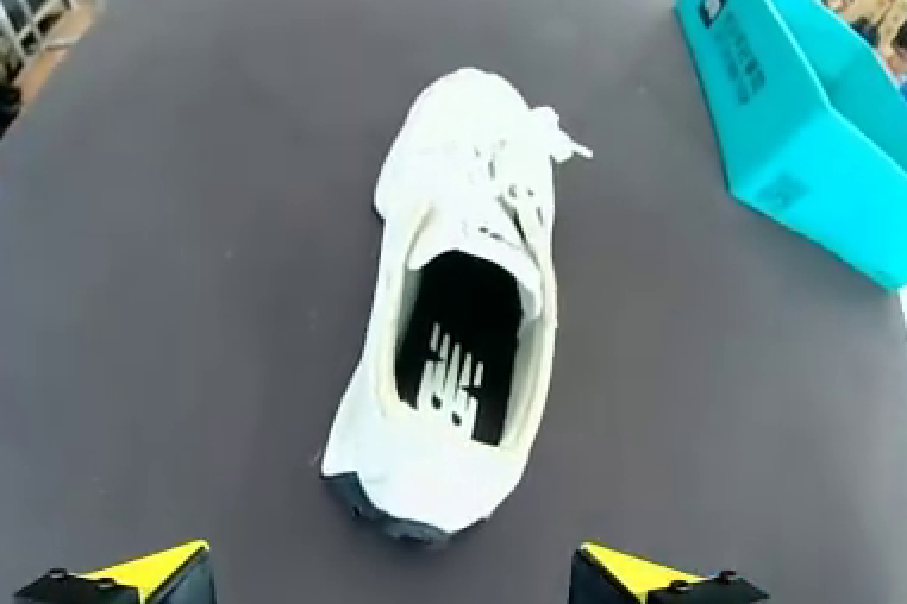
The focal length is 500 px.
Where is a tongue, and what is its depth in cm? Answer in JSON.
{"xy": [491, 236], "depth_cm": 18.8}
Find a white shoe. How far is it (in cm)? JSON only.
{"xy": [417, 453], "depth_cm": 17.5}
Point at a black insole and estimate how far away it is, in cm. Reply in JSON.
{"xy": [470, 298], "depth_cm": 25.6}
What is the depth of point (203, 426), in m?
0.261
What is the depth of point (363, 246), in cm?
30.2
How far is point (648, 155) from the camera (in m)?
0.359
